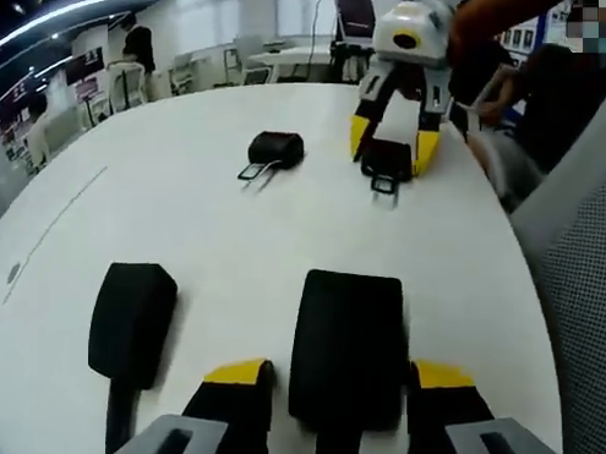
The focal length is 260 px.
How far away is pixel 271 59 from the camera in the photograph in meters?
1.62

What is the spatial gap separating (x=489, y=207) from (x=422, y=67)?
165 millimetres

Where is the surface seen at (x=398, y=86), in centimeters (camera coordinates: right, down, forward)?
(10.6, -16.6, 25.5)

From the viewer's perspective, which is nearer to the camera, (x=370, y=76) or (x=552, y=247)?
(x=552, y=247)

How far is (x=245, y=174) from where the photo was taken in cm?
25.0

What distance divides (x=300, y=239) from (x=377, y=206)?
0.228 feet

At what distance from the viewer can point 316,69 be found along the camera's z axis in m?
2.33

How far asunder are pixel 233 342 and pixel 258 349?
15mm

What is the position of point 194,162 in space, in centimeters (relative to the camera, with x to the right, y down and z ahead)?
(-13.1, -7.7, 28.4)

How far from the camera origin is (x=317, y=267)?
162 mm

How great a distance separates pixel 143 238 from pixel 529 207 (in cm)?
35.7

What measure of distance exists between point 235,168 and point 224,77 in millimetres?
4246

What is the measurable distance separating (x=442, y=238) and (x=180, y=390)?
199mm

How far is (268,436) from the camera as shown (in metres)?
0.09

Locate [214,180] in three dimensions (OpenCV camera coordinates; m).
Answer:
(-0.089, -0.047, 0.248)

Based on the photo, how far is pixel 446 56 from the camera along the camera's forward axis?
7.60 inches

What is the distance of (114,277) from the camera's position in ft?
0.42

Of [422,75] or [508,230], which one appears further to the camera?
[422,75]

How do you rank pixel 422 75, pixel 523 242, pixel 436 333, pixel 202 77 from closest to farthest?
1. pixel 436 333
2. pixel 523 242
3. pixel 422 75
4. pixel 202 77

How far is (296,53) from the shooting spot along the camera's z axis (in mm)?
1540

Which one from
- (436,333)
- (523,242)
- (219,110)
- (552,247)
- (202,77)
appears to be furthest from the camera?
(202,77)

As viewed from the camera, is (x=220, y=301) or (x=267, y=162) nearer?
(x=220, y=301)

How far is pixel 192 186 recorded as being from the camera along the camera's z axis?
0.24m
